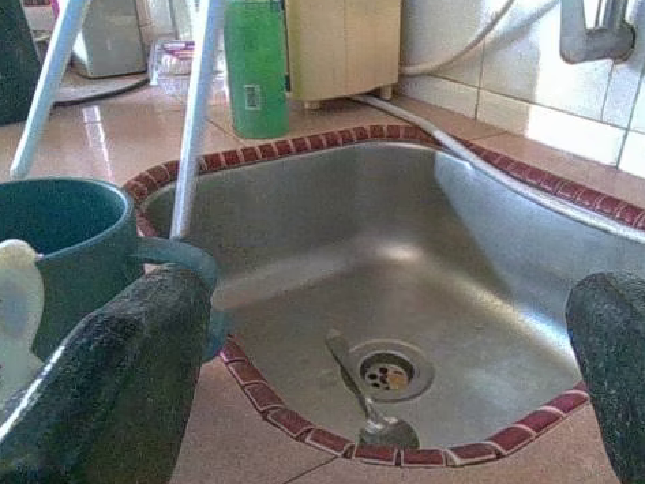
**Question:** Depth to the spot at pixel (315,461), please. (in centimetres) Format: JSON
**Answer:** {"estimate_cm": 21.5}

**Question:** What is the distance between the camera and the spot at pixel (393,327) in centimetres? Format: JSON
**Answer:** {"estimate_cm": 54.7}

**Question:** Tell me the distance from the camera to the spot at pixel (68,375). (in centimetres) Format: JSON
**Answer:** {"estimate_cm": 6.4}

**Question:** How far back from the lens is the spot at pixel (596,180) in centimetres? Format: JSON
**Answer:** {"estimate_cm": 46.3}

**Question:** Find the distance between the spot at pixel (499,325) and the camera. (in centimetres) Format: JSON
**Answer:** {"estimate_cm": 52.4}

